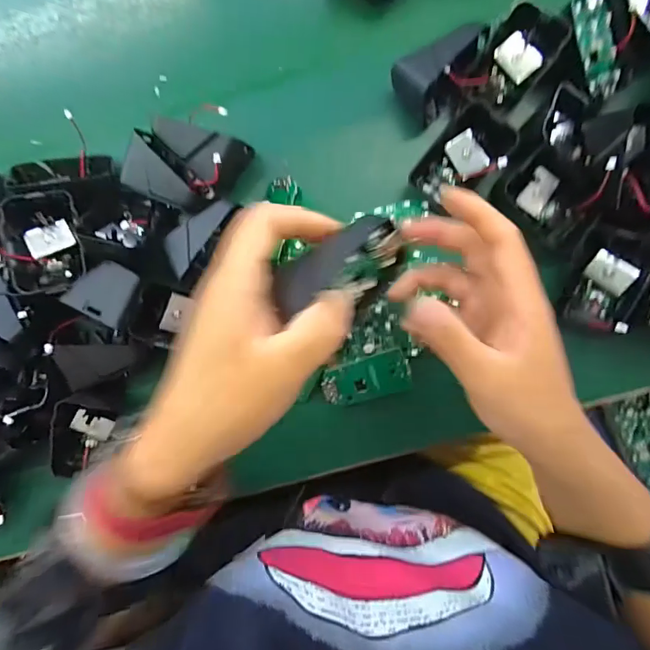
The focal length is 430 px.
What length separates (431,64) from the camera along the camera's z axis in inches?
11.01

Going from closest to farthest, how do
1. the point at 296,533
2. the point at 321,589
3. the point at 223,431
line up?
the point at 223,431 → the point at 321,589 → the point at 296,533

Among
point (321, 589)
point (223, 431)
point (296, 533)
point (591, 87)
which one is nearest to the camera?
point (223, 431)

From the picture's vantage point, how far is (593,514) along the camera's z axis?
24.2 cm

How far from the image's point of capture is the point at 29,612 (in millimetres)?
185

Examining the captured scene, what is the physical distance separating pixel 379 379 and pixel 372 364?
0.039 ft

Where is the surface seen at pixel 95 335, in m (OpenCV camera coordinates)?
(-0.179, 0.007, 0.332)

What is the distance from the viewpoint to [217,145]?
285 mm

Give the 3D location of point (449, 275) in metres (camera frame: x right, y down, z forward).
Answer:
(0.076, -0.031, 0.262)

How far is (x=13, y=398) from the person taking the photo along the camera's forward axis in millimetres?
299

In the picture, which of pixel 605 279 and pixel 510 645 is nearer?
pixel 510 645

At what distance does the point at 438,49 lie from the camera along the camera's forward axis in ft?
0.93

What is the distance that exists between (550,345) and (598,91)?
0.20m

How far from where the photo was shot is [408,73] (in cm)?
28.8

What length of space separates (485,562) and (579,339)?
0.17m

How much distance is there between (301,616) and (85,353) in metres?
0.22

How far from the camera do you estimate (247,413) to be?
0.619 feet

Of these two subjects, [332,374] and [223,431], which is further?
[332,374]

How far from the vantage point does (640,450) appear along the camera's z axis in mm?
607

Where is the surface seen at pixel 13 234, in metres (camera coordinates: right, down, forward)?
(-0.207, -0.061, 0.278)

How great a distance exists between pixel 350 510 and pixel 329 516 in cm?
2.3

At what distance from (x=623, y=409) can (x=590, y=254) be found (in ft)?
1.34

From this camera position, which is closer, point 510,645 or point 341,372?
point 510,645
